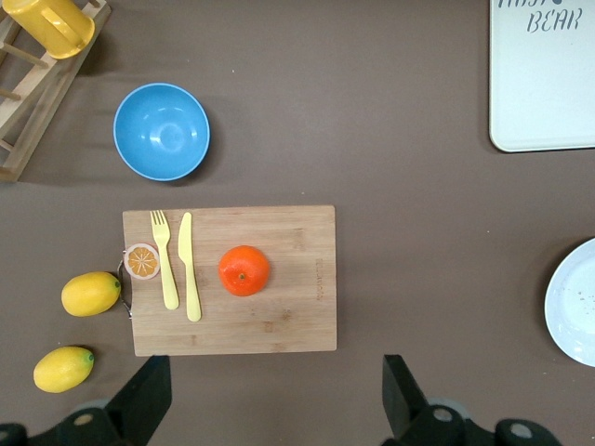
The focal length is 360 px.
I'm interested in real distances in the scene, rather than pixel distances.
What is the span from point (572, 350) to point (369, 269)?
35.3 centimetres

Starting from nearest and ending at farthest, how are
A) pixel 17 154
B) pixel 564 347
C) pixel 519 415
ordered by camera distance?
pixel 17 154, pixel 564 347, pixel 519 415

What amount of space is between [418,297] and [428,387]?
0.522ft

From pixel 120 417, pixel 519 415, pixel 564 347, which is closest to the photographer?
pixel 120 417

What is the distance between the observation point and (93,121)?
1.807 ft

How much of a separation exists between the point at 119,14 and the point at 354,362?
2.155 ft

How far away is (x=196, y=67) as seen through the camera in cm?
54.4

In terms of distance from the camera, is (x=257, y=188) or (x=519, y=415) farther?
(x=519, y=415)

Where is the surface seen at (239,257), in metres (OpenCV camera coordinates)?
(-0.088, 0.044, 0.522)

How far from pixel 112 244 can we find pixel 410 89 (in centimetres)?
52.9

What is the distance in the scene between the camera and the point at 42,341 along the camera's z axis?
1.932 ft

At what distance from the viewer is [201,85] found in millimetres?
547

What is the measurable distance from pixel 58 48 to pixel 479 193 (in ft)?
2.087

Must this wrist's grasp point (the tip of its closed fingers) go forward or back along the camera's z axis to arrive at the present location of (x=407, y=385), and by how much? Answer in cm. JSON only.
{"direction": "back", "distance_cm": 4.2}

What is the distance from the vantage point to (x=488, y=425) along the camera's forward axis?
24.20 inches

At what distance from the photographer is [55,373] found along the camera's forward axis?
1.766 feet

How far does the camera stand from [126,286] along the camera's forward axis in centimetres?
57.8

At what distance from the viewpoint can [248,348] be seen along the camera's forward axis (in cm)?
58.3

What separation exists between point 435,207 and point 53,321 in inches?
25.51

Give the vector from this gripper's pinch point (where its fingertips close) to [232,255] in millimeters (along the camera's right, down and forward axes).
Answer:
(-88, -20, 362)

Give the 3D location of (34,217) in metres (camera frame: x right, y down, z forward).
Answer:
(-0.421, -0.015, 0.566)

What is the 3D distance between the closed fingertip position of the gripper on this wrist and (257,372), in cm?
47.4

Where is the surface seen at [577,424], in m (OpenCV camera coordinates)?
(0.478, 0.340, 0.618)

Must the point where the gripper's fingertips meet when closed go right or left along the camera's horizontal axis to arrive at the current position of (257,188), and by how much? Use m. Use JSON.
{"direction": "left", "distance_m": 0.056}

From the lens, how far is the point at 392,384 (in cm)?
13.2

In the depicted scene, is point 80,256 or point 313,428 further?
point 313,428

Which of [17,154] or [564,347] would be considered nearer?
[17,154]
